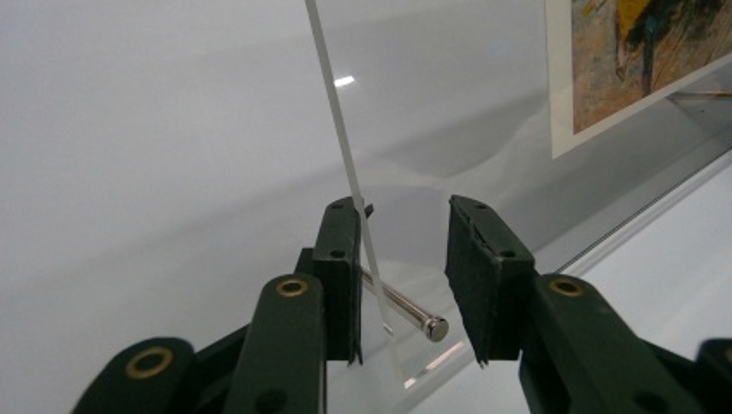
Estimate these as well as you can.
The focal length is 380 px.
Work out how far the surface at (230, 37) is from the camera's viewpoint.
262 millimetres
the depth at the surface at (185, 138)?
199 millimetres
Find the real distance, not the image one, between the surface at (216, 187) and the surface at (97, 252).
56 millimetres
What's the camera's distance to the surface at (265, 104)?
225 millimetres
